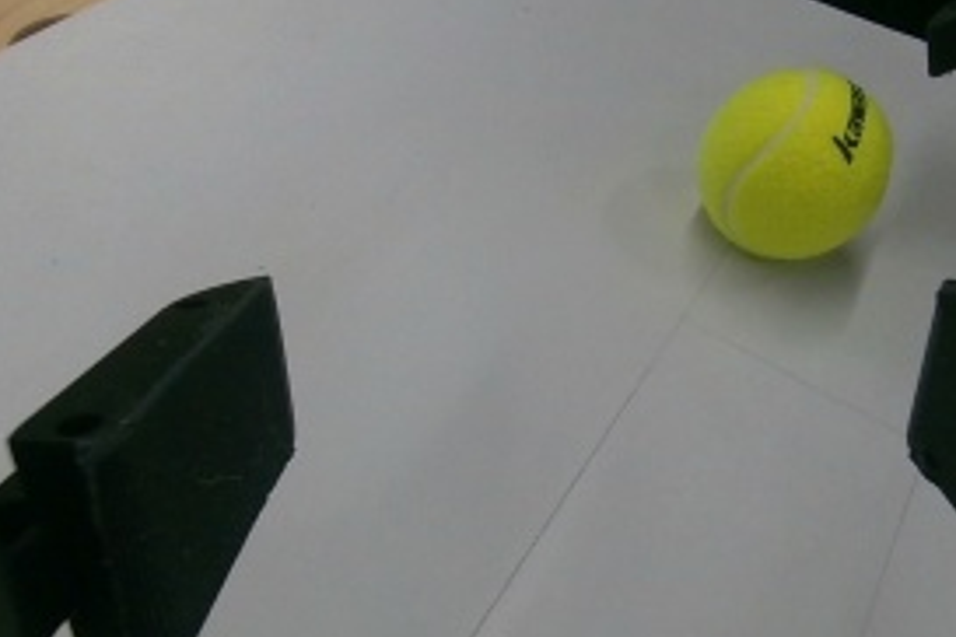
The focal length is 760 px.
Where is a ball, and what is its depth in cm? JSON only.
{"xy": [796, 162], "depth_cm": 24.5}
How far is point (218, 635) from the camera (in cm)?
19.3
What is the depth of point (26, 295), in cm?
24.6
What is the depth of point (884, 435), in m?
0.253
